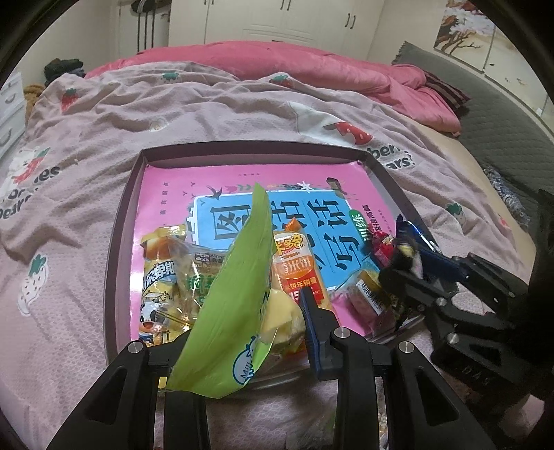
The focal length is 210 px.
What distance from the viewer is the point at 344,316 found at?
0.510ft

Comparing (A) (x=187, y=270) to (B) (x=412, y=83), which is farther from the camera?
(B) (x=412, y=83)

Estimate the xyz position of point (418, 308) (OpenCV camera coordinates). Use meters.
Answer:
(0.087, 0.043, 0.101)

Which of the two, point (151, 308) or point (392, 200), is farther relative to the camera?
point (392, 200)

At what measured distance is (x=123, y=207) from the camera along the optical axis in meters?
0.15

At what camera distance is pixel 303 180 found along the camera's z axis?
24.4 centimetres

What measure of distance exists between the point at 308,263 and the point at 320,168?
16.6 centimetres

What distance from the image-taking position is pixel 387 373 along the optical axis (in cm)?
6.3

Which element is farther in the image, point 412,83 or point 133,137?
point 412,83

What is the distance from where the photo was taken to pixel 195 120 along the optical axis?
0.28 m

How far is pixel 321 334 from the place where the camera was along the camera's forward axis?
79mm

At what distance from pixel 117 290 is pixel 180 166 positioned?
15.3 cm

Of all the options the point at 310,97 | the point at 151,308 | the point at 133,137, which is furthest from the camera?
the point at 310,97

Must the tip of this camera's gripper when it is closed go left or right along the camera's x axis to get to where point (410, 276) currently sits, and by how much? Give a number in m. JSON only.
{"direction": "right", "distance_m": 0.087}

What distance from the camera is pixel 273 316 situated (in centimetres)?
8.7

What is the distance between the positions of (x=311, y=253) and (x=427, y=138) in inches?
20.66

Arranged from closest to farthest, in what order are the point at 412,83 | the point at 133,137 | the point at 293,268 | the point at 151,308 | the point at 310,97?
the point at 151,308 → the point at 293,268 → the point at 133,137 → the point at 310,97 → the point at 412,83

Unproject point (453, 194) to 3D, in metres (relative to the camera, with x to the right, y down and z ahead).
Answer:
(0.331, -0.078, 0.281)

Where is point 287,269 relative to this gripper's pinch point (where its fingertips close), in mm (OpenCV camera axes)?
(10, -13, 11)

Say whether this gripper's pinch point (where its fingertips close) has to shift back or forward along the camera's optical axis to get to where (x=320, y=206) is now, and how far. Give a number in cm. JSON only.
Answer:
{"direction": "forward", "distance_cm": 9.3}

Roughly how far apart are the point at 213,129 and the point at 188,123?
50 mm

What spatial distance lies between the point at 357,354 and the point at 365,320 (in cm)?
9.7

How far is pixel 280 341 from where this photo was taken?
83 millimetres

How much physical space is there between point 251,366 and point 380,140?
0.37 metres

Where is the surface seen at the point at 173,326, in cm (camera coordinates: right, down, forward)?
(-5.9, 5.3, 10.8)

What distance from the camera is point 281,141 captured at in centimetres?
23.8

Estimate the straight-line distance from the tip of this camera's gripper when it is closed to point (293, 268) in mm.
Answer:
24
